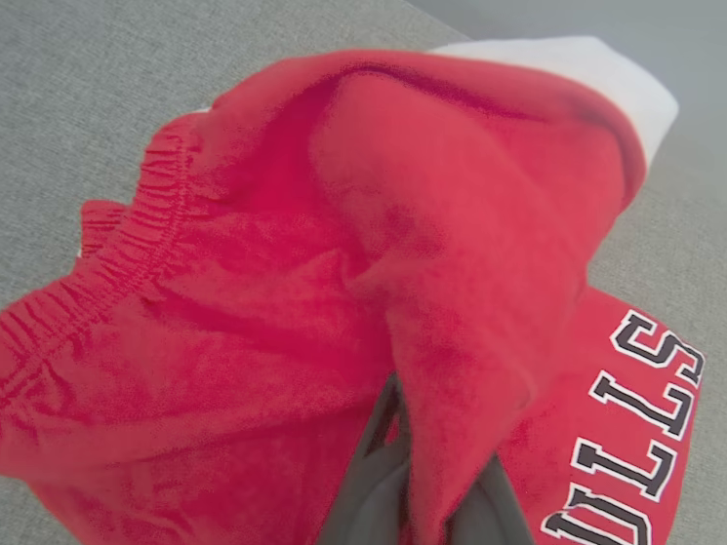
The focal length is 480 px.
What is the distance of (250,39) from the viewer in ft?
0.897

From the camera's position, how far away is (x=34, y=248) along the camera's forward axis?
21.3 centimetres

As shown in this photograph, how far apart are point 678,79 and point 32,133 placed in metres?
0.521

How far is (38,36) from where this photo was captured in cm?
24.9

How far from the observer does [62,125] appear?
234 mm

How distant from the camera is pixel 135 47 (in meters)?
0.257

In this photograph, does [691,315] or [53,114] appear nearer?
[53,114]

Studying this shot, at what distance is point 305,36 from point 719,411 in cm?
31.5

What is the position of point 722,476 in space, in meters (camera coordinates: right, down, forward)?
(0.208, 0.117, 0.243)

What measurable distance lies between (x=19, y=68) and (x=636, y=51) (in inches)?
19.12

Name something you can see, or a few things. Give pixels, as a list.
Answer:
- garment (262, 336)

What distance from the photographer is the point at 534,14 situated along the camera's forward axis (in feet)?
1.605

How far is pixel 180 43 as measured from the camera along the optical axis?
263 millimetres

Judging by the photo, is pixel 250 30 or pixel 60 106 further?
pixel 250 30

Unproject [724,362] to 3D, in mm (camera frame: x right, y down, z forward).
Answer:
(224, 54, 269)

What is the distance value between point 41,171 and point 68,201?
0.71 inches

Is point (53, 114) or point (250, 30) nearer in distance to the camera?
point (53, 114)

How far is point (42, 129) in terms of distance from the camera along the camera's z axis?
23.2cm
